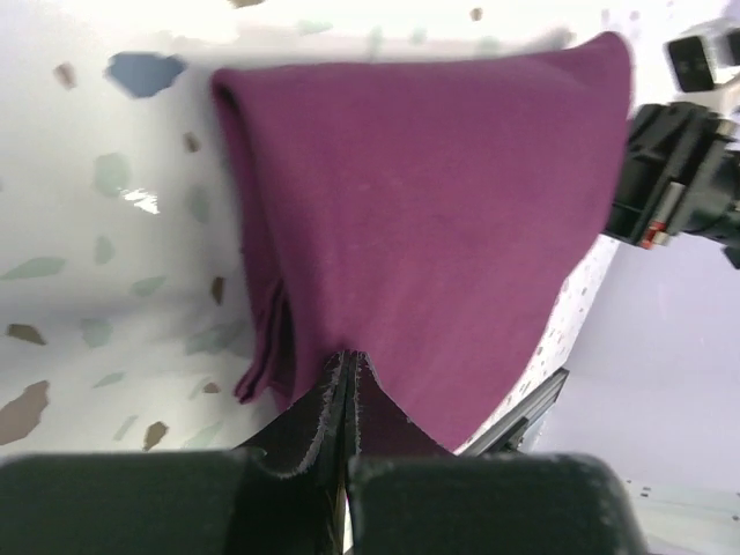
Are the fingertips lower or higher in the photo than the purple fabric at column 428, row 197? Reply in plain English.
The fingertips are lower in the photo.

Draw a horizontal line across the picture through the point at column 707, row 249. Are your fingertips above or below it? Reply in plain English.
The fingertips appear below the point at column 707, row 249 in the picture.

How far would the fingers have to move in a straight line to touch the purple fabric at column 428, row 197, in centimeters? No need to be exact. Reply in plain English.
From the end effector fingertips to the purple fabric it is 6 cm.

